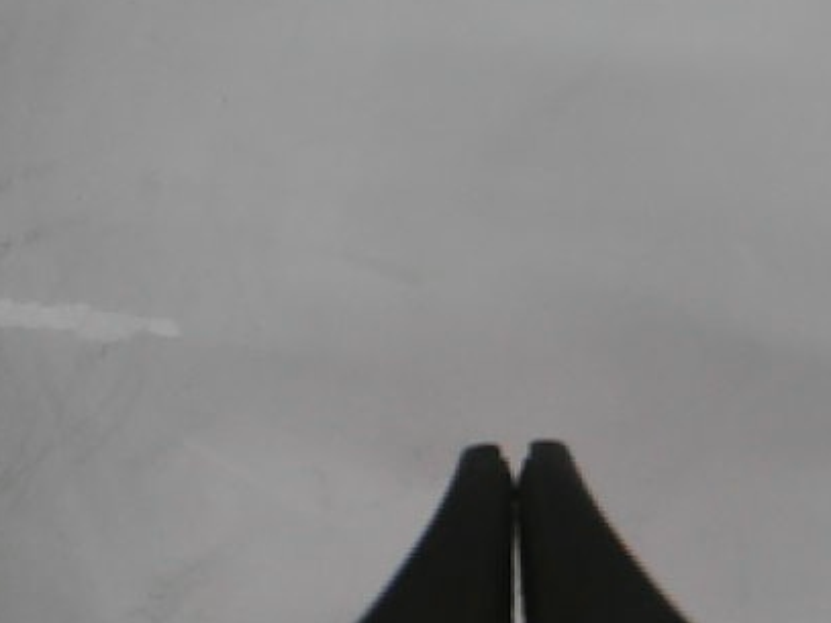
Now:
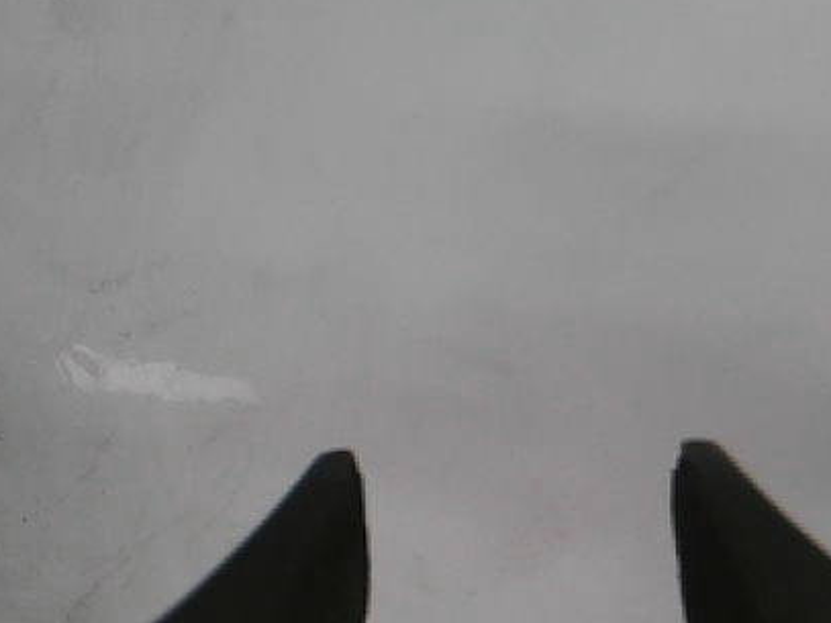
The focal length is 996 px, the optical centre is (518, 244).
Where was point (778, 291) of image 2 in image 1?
[692, 198]
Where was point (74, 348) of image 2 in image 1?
out of view
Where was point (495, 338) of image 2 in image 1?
[400, 248]
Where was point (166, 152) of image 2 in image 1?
[44, 49]
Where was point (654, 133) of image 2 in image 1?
[566, 33]
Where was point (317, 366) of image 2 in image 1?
[212, 279]
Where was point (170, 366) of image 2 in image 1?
[54, 280]
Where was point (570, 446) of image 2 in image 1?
[478, 359]
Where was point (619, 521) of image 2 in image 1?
[527, 435]
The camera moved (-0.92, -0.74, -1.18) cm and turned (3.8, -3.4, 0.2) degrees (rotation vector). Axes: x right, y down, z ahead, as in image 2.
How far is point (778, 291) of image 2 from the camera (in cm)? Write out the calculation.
Match in image 1: (692, 198)
Lens distortion: small
Without the rotation = (692, 198) rotated by (-3.8, 3.4, -0.2) degrees = (753, 263)
Parallax in y = 263 - 291 = -28 px
Pixels from centre = 263 - 244 = 19 px
Depth = (focal length * move down - pixels from centre * move ahead) / parallax = (996 * (-0.74) - 19 * (-1.18)) / (-28) = (-737.04 - (-22.42)) / (-28) = -714.62 / (-28) = 25.5 cm
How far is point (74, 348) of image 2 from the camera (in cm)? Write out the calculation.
Match in image 1: out of view, so can't triangulate
Estimated depth ≈ 31.5 cm
